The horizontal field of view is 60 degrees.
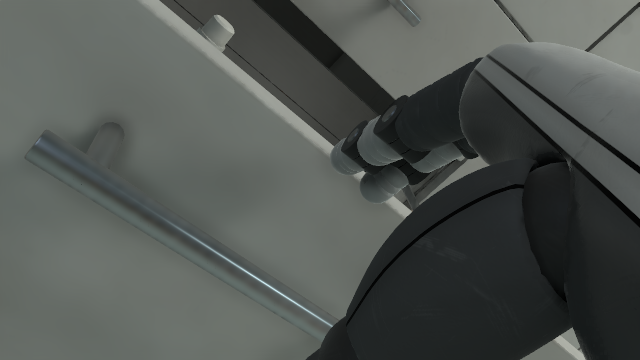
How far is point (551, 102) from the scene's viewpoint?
0.094 meters

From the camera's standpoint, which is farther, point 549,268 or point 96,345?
point 96,345

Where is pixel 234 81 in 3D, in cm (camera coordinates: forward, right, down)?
(21.6, -3.3, -3.9)

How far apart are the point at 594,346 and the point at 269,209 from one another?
18.6 cm

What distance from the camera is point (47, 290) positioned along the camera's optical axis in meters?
0.253

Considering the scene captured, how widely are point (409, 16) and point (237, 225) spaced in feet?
1.136

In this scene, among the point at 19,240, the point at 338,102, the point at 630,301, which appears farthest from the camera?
the point at 338,102

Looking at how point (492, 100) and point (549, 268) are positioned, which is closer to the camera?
point (549, 268)

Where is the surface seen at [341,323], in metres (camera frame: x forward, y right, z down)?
(0.108, 0.004, 0.028)

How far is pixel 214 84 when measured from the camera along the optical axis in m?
0.216

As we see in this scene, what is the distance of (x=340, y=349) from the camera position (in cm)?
10.3

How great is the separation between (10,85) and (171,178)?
0.226 feet

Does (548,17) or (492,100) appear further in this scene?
(548,17)

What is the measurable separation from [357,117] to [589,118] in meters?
0.716

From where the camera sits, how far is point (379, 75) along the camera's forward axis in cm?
59.2

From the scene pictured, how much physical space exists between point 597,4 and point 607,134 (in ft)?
1.950

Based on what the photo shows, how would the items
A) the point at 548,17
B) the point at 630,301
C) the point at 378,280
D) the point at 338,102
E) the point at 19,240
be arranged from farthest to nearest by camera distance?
the point at 338,102 > the point at 548,17 > the point at 19,240 > the point at 378,280 > the point at 630,301

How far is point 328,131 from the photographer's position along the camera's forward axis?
2.625 ft

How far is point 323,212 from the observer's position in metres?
0.251

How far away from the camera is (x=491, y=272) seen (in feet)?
0.267

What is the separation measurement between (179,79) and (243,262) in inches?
2.94

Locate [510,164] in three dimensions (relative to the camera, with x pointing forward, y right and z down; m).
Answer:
(0.088, 0.030, -0.002)

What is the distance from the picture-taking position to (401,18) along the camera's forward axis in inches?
22.26
